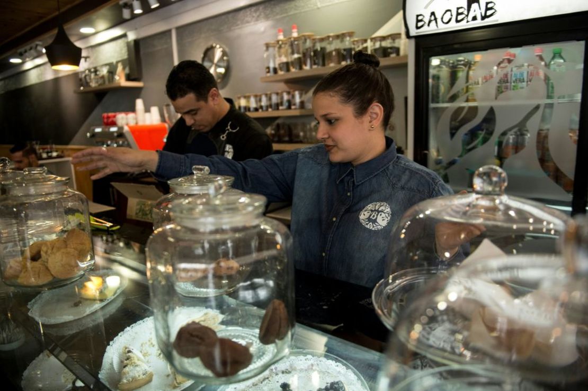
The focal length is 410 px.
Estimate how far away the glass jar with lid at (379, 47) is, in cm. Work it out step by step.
Opposite edges: (379, 35), (379, 58)
Physical size ≈ 17.8 cm
Apparent size = 58 - 35 = 23 px
Depth = focal length · physical size / apparent size = 410 · 17.8 / 23 = 317.3 cm
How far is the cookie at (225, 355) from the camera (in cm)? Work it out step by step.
Opposite edges: (199, 357), (252, 357)
Physical size ≈ 7.6 cm
Apparent size = 252 - 199 = 53 px
Depth = focal length · physical size / apparent size = 410 · 7.6 / 53 = 58.8 cm
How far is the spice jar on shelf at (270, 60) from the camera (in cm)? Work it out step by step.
Opposite edges: (269, 42), (271, 75)
Physical size ≈ 32.7 cm
Apparent size = √((271 - 269)² + (75 - 42)²) = 33 px
Depth = focal length · physical size / apparent size = 410 · 32.7 / 33 = 406.3 cm
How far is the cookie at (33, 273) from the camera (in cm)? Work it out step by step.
Opposite edges: (18, 277), (53, 277)
Physical size ≈ 8.8 cm
Apparent size = 53 - 18 = 35 px
Depth = focal length · physical size / apparent size = 410 · 8.8 / 35 = 103.1 cm
